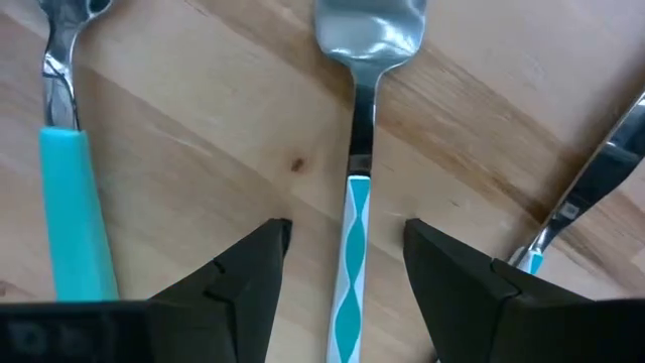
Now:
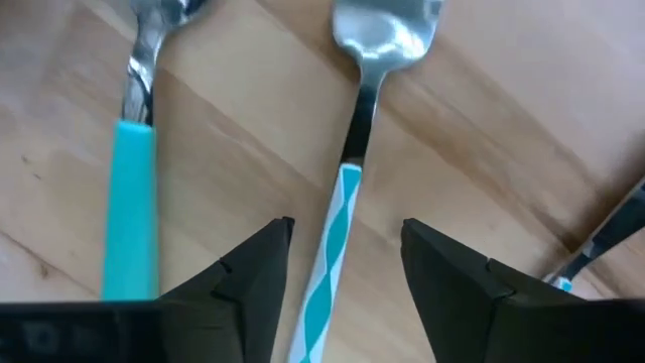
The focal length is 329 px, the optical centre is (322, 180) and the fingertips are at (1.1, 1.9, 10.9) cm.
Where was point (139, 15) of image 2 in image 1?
[50, 13]
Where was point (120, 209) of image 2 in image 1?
[58, 219]
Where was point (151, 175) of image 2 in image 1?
[90, 181]
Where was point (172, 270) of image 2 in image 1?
[130, 275]
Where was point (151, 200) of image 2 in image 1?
[92, 207]
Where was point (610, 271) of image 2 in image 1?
[583, 239]
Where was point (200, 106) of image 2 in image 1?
[132, 104]
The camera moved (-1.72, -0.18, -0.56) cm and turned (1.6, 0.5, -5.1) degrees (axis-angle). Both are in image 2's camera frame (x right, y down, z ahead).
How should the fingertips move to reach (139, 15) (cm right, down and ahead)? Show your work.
Match in image 1: (50, 13)
Lens distortion: small
Corrected for the turn = (50, 13) rotated by (-1.6, -0.5, 5.1) degrees = (65, 0)
Parallax in x = 65 - 139 = -74 px
Pixels from centre = 65 - 322 = -257 px
Depth = (focal length · move right - pixels from centre · move ahead) / parallax = (329 · (-1.72) - (-257) · (-0.56)) / (-74) = (-565.88 - 143.92) / (-74) = -709.8 / (-74) = 9.6 cm
Right of the camera = (x - centre x) · depth / focal length = (139 - 322) · 9.6 / 329 = -5.3 cm
Down from the camera = (y - centre y) · depth / focal length = (15 - 180) · 9.6 / 329 = -4.8 cm
From the fingertips = (right, down, depth) - fingertips = (-5.3, -4.8, 9.6) - (1.1, 1.9, 10.9) = (-6.4, -6.7, -1.3) cm
Would closing now pinch that exact spot? no
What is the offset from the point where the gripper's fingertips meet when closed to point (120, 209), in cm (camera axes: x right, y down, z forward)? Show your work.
Match in image 1: (58, 219)
Lens distortion: small
Corrected for the turn = (58, 219) rotated by (-1.6, -0.5, 5.1) degrees = (50, 205)
Parallax in x = 50 - 120 = -70 px
Pixels from centre = 50 - 322 = -272 px
Depth = (focal length · move right - pixels from centre · move ahead) / parallax = (329 · (-1.72) - (-272) · (-0.56)) / (-70) = (-565.88 - 152.32) / (-70) = -718.2 / (-70) = 10.3 cm
Right of the camera = (x - centre x) · depth / focal length = (120 - 322) · 10.3 / 329 = -6.3 cm
Down from the camera = (y - centre y) · depth / focal length = (209 - 180) · 10.3 / 329 = 0.9 cm
From the fingertips = (right, down, depth) - fingertips = (-6.3, 0.9, 10.3) - (1.1, 1.9, 10.9) = (-7.4, -1.0, -0.6) cm
Would closing now pinch that exact spot? no
